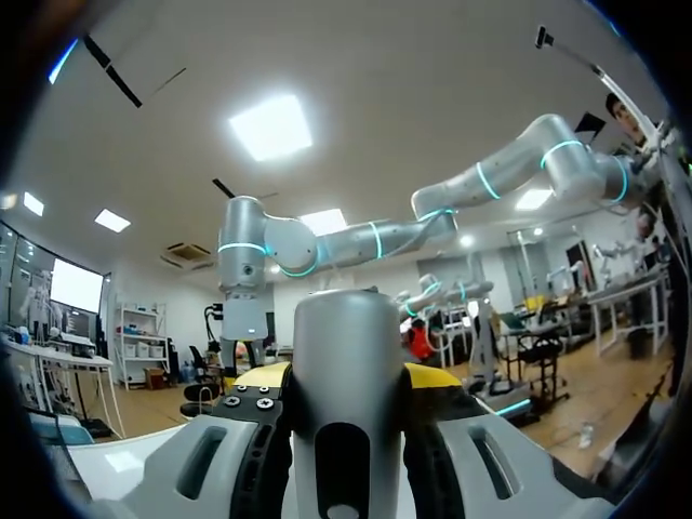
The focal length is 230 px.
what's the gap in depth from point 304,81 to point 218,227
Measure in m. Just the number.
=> 1.69
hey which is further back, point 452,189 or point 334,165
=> point 334,165
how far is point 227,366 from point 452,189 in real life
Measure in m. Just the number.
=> 0.65
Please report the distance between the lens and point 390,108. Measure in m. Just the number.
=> 1.60
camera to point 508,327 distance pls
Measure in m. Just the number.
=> 1.85
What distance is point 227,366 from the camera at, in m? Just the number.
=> 0.37
